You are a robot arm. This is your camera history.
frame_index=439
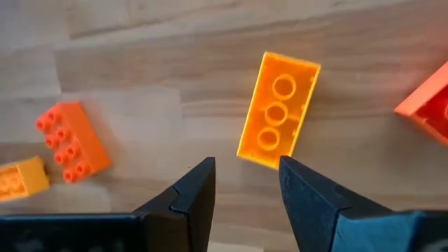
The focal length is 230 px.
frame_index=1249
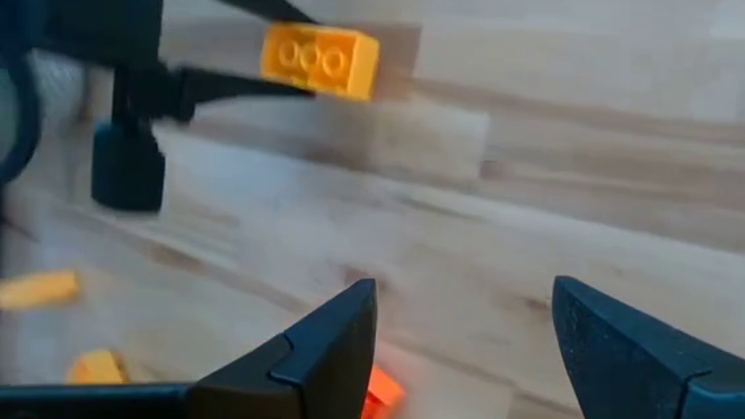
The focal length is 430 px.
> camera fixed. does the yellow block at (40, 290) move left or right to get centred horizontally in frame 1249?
right
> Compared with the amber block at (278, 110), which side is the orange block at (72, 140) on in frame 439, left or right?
left
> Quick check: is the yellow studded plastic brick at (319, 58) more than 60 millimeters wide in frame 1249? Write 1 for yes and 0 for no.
0
